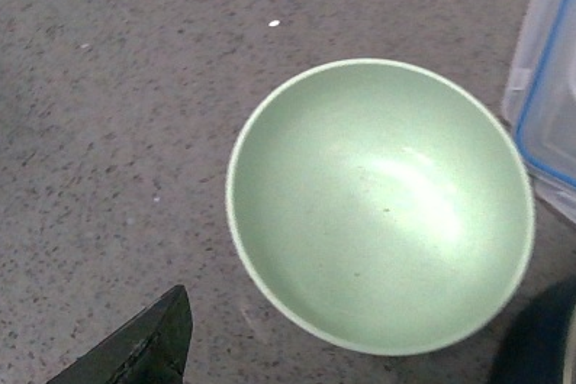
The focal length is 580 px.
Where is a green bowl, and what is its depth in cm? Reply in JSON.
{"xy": [379, 197], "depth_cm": 30.7}
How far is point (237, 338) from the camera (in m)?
0.27
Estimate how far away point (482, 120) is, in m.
0.28
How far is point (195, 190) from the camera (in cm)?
29.4
